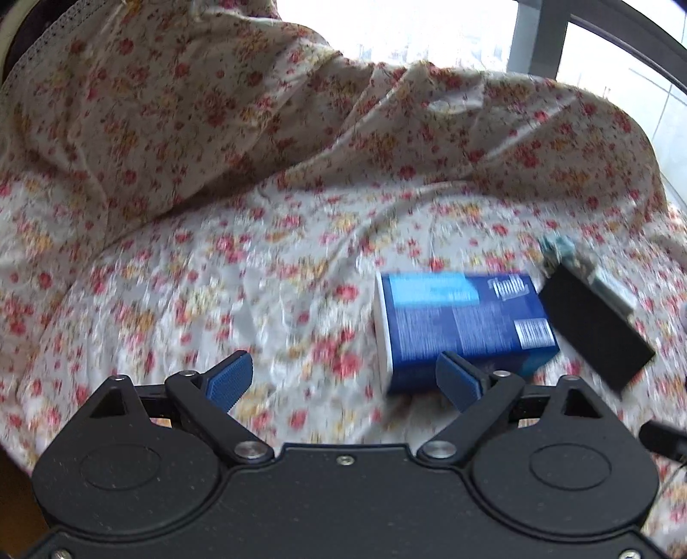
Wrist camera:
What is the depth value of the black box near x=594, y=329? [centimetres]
26.8cm

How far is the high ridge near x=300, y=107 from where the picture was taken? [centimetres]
43.3cm

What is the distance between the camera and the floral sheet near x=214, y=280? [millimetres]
348mm

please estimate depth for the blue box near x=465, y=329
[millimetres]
242mm

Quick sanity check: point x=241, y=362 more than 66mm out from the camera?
Yes

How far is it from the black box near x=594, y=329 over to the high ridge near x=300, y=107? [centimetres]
49.1cm

